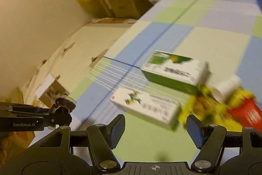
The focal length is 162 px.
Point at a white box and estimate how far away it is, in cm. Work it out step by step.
Location: (147, 107)
Opposite edges: (141, 118), (150, 93)
Size in pixels = √((150 − 141)² + (118 − 93)²) = 27 px
True size ≈ 4.3 cm
Depth = focal length × true size ÷ size in pixels = 162 × 4.3 ÷ 27 = 25.8 cm
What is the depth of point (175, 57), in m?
0.294
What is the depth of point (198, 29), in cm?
37.9
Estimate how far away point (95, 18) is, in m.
1.553
